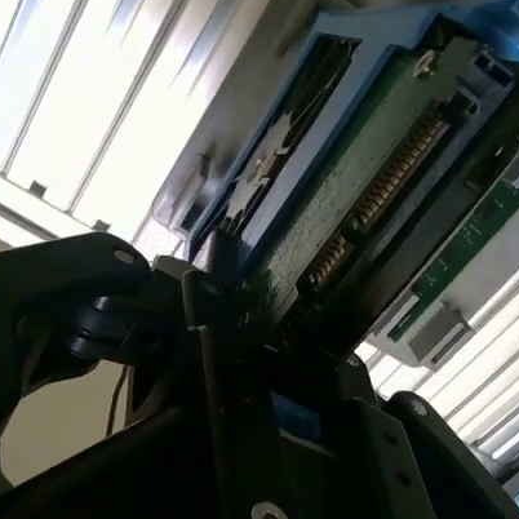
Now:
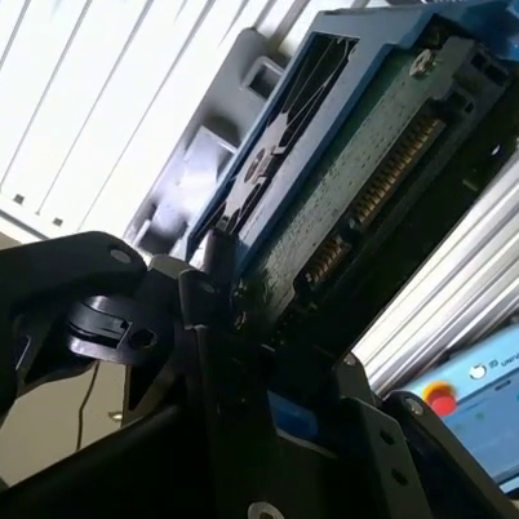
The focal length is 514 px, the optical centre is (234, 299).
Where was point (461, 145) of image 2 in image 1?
moved
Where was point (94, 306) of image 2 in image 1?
moved
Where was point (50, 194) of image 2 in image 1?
[16, 140]
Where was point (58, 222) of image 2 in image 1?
[31, 191]
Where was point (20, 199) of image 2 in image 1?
out of view
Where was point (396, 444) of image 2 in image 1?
on the gripper
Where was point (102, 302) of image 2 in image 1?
moved
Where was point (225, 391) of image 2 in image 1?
on the gripper
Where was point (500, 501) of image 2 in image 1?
on the gripper
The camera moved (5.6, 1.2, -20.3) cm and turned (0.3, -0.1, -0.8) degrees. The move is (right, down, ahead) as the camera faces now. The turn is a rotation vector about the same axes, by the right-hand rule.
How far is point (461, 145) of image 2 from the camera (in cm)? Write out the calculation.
Same point in image 1: it moved, so can't triangulate
Depth by eye ≈ 9.7 cm
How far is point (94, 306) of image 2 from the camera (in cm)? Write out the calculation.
Same point in image 1: it moved, so can't triangulate
Depth by eye ≈ 10.4 cm
